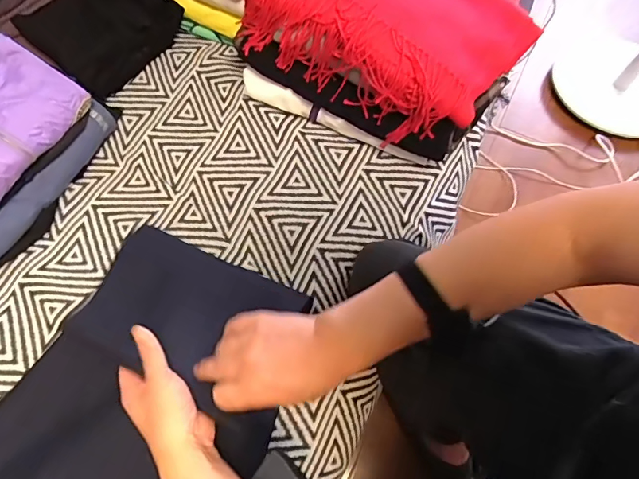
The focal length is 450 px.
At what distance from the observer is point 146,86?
0.73 metres

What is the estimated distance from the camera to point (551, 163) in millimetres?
1178

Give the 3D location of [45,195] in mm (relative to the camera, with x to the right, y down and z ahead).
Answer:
(-397, -64, 608)

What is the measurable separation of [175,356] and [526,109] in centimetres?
112.5

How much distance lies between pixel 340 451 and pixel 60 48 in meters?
0.73

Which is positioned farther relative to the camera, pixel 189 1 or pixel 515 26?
pixel 189 1

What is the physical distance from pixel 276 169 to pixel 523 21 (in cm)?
38.3

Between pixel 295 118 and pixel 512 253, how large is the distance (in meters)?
0.41

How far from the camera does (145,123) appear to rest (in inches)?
27.59

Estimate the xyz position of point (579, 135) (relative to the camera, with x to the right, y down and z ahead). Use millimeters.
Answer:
(664, -272, 1199)

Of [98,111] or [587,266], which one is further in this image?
[98,111]

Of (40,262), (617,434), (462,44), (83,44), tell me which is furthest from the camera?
(83,44)

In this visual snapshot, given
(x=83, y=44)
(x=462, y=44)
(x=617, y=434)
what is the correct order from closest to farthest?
(x=617, y=434)
(x=462, y=44)
(x=83, y=44)

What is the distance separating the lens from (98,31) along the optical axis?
690 millimetres

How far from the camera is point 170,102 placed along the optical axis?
0.71 meters

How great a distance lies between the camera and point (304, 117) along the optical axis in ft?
2.26

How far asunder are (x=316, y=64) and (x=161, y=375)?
435mm

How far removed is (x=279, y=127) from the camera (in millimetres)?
696

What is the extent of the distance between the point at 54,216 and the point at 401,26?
0.55 m

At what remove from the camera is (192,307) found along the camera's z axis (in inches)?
21.46

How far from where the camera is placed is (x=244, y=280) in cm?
56.8

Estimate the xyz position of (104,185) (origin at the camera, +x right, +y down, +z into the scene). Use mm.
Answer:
(-335, -84, 660)

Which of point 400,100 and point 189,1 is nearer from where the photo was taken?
point 400,100
